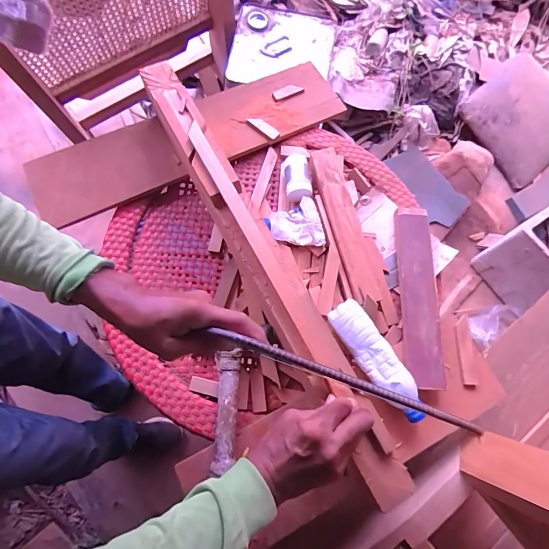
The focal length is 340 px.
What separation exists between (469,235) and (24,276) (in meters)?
1.521

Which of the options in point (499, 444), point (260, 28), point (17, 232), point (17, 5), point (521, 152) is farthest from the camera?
point (521, 152)

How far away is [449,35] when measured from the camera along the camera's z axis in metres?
1.484

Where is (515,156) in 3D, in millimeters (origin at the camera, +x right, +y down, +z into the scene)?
(1018, -498, 1444)

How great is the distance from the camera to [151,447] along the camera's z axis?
3.883 feet

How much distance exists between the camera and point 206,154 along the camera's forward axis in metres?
0.510

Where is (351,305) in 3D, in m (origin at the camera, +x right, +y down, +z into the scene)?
(0.121, 0.048, 0.535)

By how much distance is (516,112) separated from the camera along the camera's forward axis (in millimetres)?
1435

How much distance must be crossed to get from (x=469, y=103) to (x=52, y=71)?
1475 mm

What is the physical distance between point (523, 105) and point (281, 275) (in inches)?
62.67

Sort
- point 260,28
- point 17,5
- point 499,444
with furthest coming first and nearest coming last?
point 260,28 → point 499,444 → point 17,5

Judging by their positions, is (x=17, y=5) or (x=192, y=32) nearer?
(x=17, y=5)

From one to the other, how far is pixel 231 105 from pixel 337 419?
2.020 ft

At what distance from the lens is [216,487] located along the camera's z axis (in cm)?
33.5

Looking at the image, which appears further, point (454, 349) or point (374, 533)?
point (454, 349)

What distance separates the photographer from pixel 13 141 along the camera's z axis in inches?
51.46

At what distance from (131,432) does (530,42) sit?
2.324 metres

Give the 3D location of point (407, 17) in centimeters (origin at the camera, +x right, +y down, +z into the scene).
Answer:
(55.3, -106.8, 142.3)

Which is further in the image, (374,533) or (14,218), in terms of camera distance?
(374,533)

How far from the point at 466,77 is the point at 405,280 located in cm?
131.7

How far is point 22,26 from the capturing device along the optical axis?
0.115 meters

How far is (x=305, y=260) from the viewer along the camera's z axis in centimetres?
61.0

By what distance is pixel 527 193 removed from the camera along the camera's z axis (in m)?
1.462
